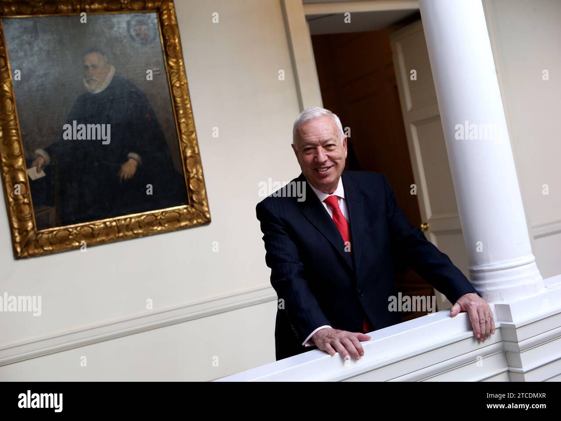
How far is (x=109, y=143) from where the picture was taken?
407cm

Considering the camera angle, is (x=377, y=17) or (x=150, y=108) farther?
(x=377, y=17)

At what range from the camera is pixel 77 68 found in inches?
158

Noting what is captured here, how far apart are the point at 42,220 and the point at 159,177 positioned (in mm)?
815

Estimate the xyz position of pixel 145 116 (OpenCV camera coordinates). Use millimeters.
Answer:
(-949, -659, 4182)

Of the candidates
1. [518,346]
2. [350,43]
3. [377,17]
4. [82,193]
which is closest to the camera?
[518,346]

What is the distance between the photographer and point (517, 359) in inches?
92.9

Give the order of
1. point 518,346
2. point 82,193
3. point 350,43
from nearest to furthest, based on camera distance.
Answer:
point 518,346, point 82,193, point 350,43

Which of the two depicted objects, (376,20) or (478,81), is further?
(376,20)

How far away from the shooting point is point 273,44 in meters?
4.62

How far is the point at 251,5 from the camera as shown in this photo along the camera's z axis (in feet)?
14.9

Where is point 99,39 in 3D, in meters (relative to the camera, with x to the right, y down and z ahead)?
(-1.25, -1.18, 4.08)

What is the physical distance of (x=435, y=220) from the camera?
18.1 feet

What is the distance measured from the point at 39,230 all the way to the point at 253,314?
157cm

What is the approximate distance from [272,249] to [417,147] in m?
3.55

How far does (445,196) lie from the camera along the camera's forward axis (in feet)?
17.7

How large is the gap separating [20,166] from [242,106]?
1617 mm

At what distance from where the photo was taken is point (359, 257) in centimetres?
245

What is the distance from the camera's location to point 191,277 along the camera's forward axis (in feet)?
13.7

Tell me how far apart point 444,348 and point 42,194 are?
9.10ft

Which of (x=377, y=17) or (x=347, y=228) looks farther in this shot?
(x=377, y=17)

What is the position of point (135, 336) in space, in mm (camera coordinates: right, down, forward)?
(-975, 849, 3997)

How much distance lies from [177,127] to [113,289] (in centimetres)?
122
